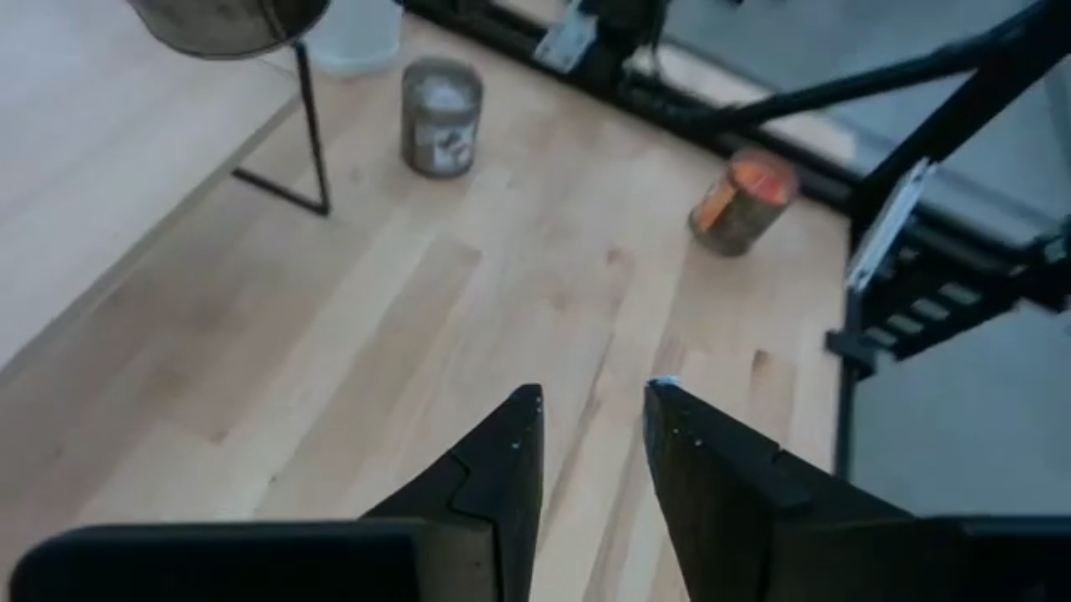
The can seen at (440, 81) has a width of 71 millimetres.
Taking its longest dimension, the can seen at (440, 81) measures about 108 millimetres.
